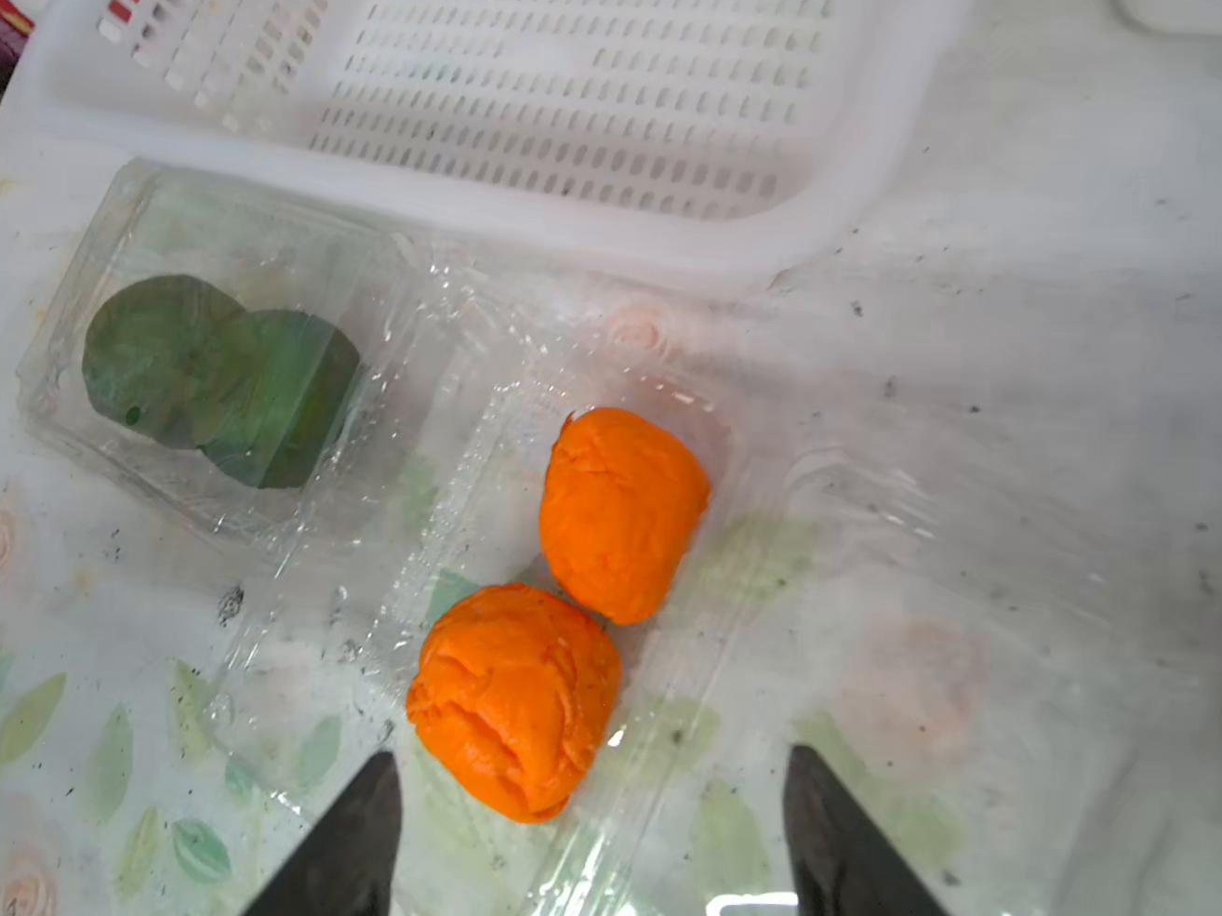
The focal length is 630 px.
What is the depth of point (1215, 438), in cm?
19.2
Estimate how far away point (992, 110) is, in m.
0.235
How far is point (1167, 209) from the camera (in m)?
0.210
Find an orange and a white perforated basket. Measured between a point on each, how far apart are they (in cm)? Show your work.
Orange: pixel (520, 664), depth ≈ 19.0 cm
White perforated basket: pixel (594, 48), depth ≈ 30.1 cm
Offset in the image plane ≈ 23.7 cm
Depth offset = 30.1 - 19.0 = 11.1 cm
Distance = √(offset in the image plane² + depth offset²) = √(23.7² + 11.1²) = 26.2 cm
